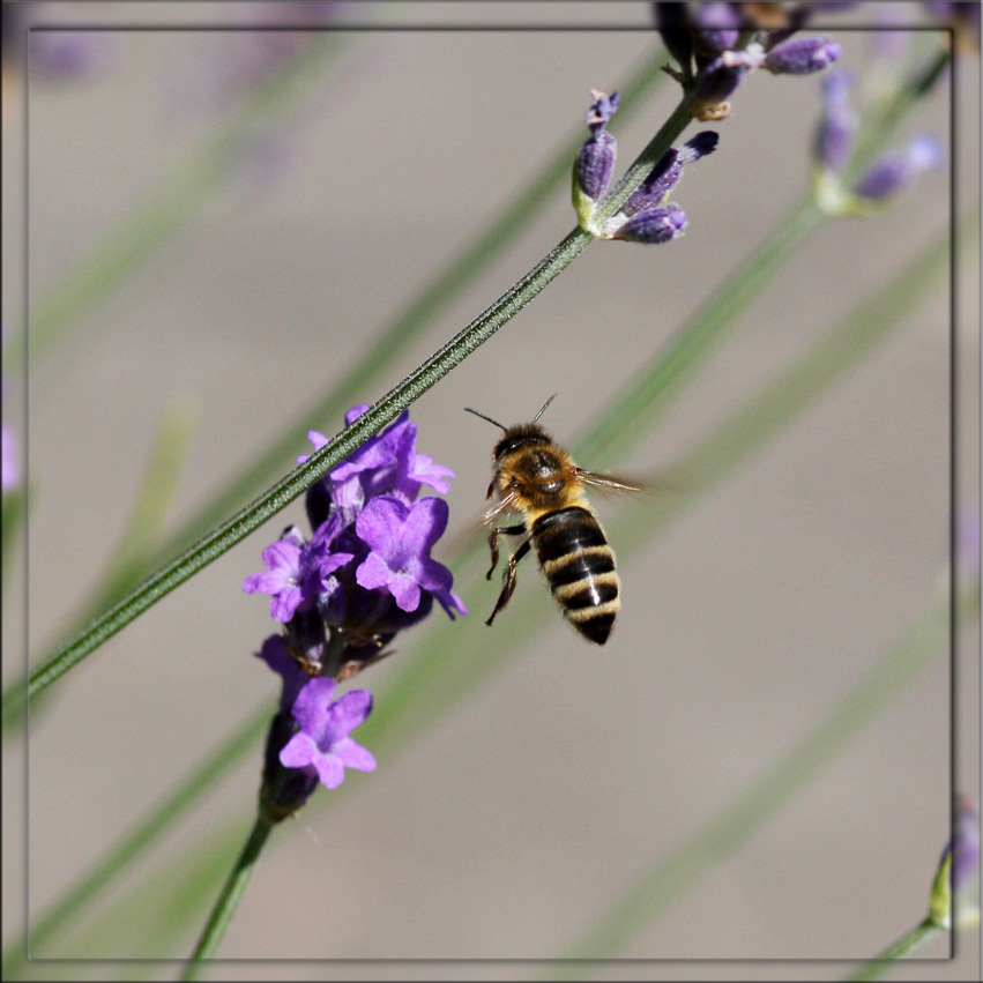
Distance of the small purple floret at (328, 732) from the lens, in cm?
9.6
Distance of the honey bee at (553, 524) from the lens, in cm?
12.2
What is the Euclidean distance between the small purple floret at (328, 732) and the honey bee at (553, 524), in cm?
3.1
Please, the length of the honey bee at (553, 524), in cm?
1.7
